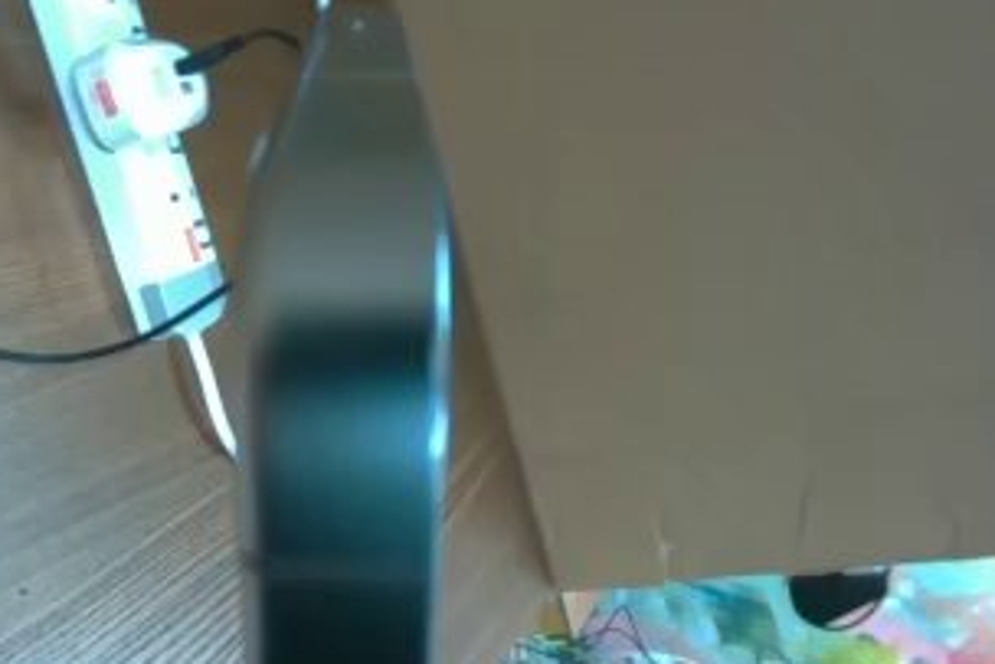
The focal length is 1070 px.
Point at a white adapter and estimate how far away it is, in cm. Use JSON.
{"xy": [129, 106], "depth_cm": 51.5}
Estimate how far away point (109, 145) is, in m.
0.54
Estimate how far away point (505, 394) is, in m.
0.95
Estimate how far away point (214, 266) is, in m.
0.59
